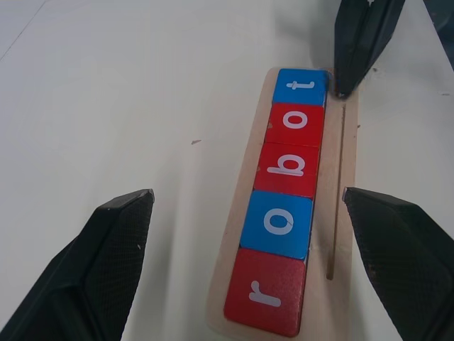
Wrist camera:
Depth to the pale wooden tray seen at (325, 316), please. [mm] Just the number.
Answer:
106
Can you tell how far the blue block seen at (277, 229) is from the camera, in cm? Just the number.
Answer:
12.1
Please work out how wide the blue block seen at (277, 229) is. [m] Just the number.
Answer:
0.028
